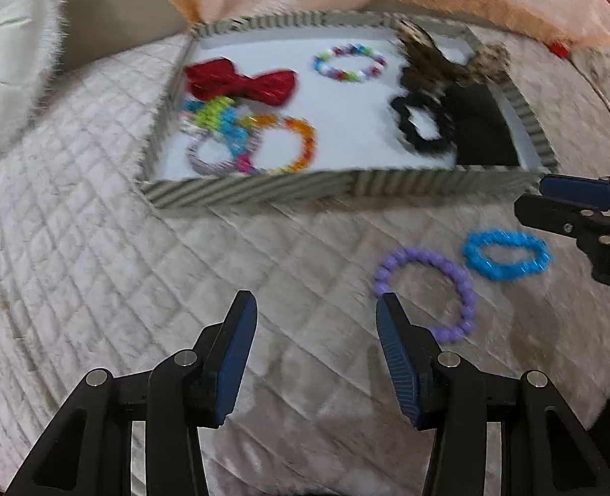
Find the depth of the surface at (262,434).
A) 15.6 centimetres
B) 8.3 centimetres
A) 15.6 centimetres

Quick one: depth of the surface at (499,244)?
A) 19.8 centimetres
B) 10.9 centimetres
A) 19.8 centimetres

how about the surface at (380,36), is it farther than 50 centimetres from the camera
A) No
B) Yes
A) No

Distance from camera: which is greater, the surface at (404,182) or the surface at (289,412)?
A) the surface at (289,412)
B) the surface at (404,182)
B) the surface at (404,182)

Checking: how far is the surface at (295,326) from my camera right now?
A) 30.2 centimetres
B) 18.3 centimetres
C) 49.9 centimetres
B) 18.3 centimetres

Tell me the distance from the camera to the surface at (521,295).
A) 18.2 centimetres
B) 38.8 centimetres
A) 18.2 centimetres

